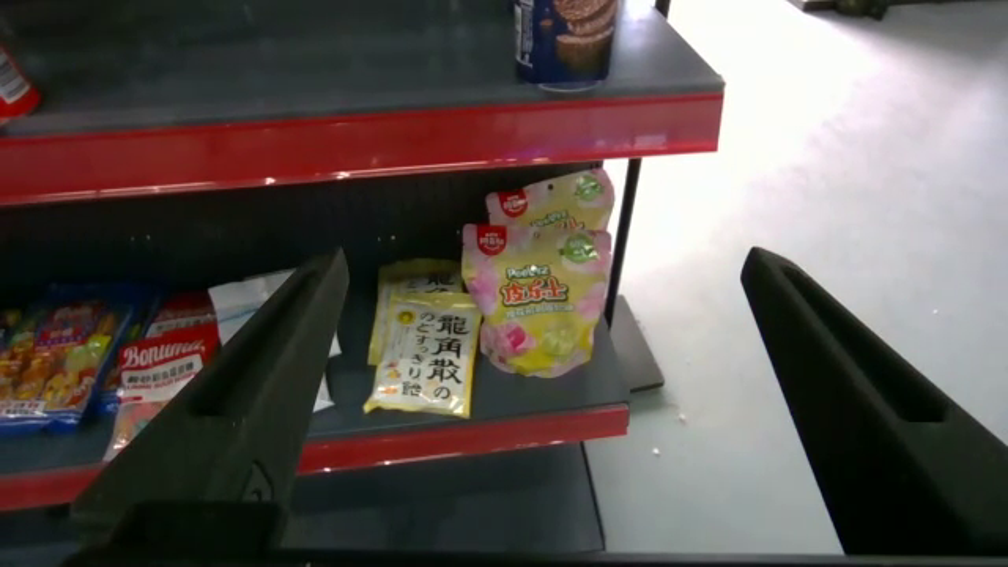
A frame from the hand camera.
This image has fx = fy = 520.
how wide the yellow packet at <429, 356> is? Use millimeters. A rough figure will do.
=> Edge to edge, the yellow packet at <429, 356> spans 120 millimeters.
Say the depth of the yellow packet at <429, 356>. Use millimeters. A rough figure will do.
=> Relative to the camera, the yellow packet at <429, 356> sits at a depth of 697 millimeters.
